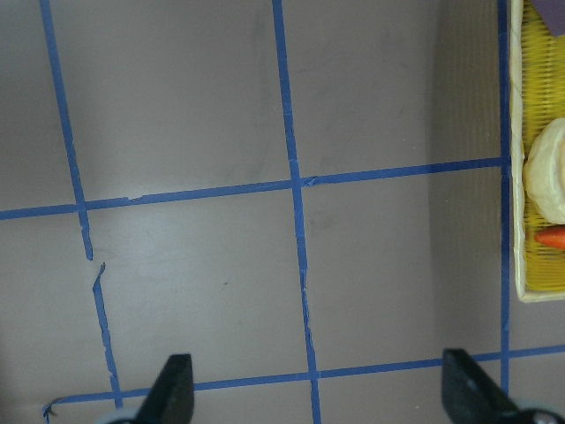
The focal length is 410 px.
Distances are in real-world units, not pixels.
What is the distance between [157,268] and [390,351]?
0.978 ft

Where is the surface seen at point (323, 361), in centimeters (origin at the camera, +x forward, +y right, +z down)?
(50.4, 4.8, 18.3)

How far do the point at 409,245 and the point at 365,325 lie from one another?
11.0cm

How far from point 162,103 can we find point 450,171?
329 mm

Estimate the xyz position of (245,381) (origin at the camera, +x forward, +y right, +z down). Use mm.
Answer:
(508, -48, 209)

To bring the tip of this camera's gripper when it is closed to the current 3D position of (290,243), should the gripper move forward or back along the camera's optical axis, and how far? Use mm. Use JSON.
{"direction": "forward", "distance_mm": 316}

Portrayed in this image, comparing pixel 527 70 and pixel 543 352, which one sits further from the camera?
pixel 543 352

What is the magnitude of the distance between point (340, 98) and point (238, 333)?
0.979ft

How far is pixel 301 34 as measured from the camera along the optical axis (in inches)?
17.19

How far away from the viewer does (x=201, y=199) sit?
18.38 inches

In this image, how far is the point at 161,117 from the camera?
450 mm

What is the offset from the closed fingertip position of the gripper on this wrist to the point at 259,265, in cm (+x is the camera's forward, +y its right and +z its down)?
(32.1, -4.1, 0.5)

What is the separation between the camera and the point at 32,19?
16.94 inches

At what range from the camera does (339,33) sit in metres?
0.437

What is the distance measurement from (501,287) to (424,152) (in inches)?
7.47

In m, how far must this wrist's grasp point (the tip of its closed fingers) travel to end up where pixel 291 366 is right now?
0.369

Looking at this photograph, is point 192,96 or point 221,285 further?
point 221,285

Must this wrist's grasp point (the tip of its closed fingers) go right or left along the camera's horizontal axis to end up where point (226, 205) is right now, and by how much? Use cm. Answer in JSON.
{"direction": "left", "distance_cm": 7.8}

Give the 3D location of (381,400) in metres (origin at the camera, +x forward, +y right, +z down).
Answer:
(0.512, 0.122, 0.235)

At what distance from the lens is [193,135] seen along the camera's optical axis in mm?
454

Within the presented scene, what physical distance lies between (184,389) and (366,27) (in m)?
0.413

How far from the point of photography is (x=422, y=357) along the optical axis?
1.652 feet

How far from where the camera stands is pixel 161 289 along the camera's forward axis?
1.598 feet

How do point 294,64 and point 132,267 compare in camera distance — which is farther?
point 132,267

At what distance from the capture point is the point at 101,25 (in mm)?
432
